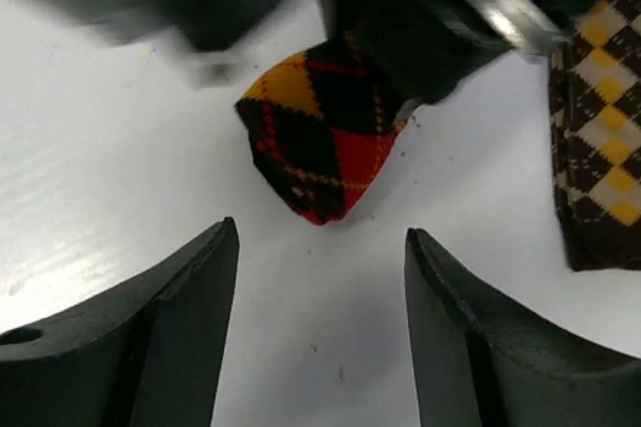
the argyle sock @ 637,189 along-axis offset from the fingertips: 3 inches.
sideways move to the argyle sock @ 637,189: 5 inches to the right.
